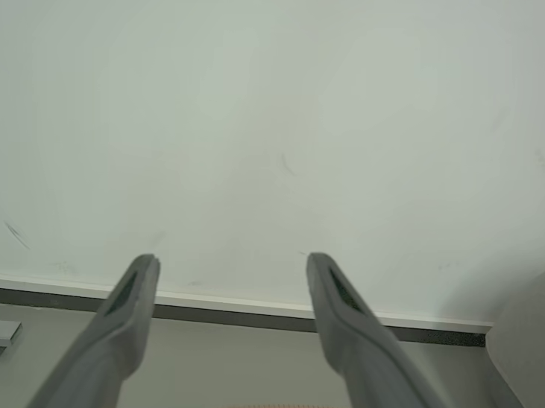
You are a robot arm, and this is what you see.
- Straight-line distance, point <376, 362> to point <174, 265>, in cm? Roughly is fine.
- 64cm
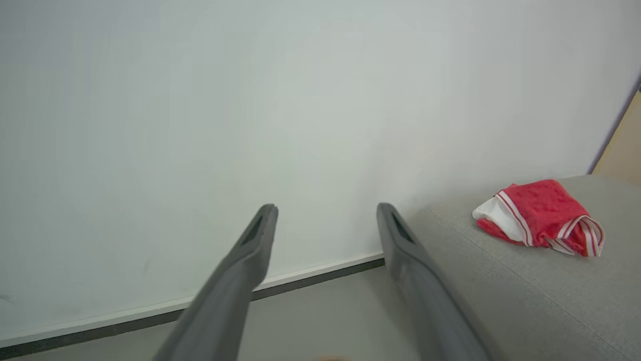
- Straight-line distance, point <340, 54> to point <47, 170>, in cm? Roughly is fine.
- 57cm
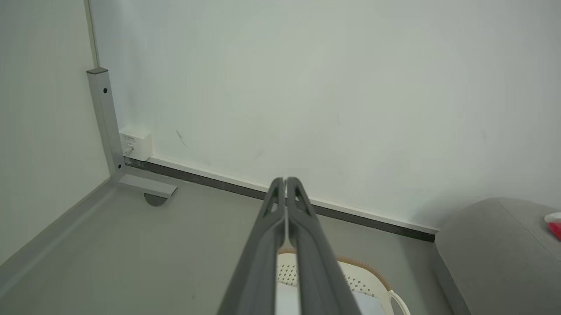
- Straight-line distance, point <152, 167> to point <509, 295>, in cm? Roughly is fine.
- 104cm
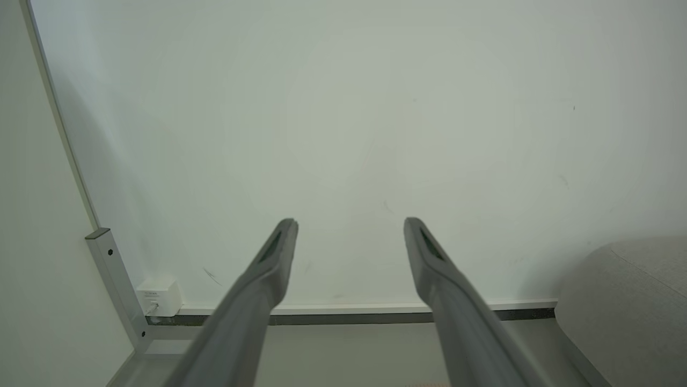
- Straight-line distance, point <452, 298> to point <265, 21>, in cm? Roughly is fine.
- 59cm
